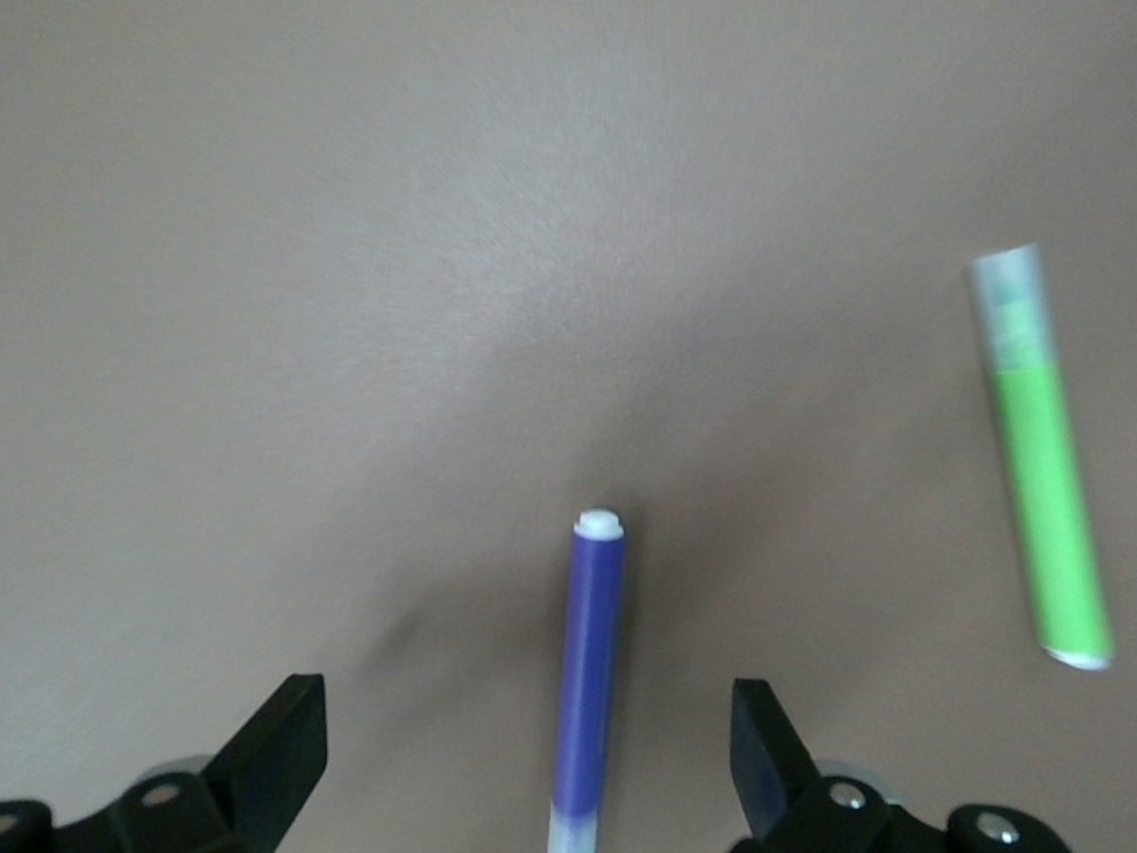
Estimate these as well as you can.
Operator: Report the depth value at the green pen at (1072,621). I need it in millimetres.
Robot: I'd say 216 mm.
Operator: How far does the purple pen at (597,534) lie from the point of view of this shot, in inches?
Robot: It's roughly 8.1 in from the lens.
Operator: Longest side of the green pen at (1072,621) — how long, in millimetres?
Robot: Probably 133 mm.
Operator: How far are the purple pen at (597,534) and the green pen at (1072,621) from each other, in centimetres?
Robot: Around 15.4 cm, point to point.
